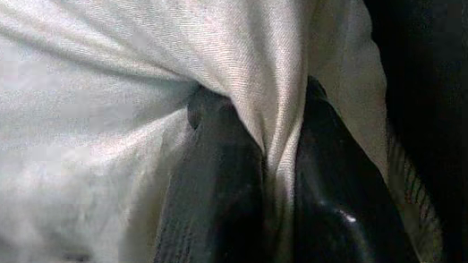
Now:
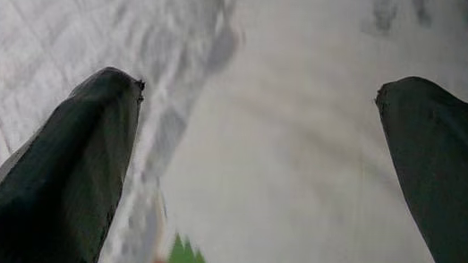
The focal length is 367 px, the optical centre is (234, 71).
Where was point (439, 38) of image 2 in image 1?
out of view
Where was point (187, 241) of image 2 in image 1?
out of view
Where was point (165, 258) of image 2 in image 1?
out of view
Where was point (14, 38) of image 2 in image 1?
out of view
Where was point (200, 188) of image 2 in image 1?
out of view
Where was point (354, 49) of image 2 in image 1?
out of view
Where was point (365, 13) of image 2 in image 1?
out of view
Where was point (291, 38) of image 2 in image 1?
out of view
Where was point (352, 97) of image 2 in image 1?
out of view
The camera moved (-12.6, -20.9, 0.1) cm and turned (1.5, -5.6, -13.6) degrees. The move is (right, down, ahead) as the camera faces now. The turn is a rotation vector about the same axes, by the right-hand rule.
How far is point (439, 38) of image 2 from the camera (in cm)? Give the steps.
In image 1: out of view, so can't triangulate
Depth by eye ≈ 32.9 cm
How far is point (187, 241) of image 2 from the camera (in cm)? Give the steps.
In image 1: out of view, so can't triangulate
Depth by eye ≈ 23.4 cm
